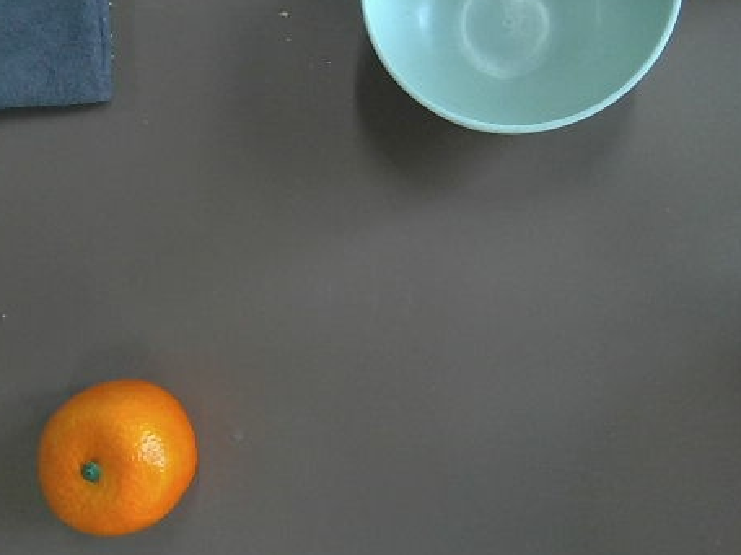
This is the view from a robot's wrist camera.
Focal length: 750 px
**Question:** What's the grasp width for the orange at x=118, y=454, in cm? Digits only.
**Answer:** 7.2

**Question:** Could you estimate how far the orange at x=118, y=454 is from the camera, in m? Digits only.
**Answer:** 0.336

